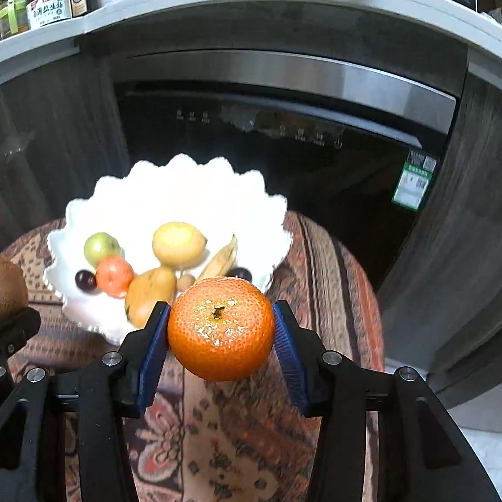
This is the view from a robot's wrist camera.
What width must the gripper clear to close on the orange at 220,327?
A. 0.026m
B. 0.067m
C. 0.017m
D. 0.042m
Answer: D
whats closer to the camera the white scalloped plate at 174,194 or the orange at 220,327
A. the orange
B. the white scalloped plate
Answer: A
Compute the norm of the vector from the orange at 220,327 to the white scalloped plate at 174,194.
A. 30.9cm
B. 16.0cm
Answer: A
